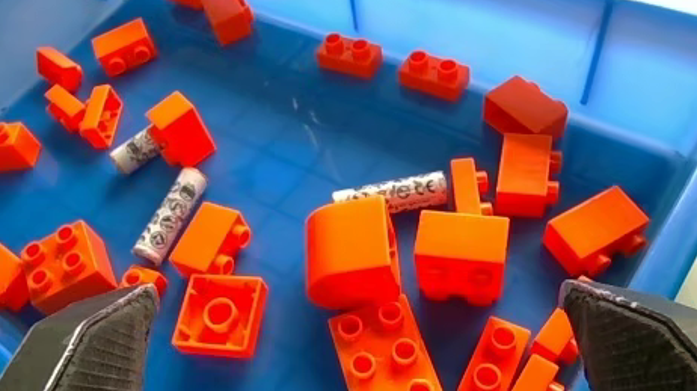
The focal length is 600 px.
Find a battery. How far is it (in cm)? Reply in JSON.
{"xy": [160, 234], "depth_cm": 24.7}
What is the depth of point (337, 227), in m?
0.20
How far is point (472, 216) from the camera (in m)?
0.20
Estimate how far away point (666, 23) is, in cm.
19.6
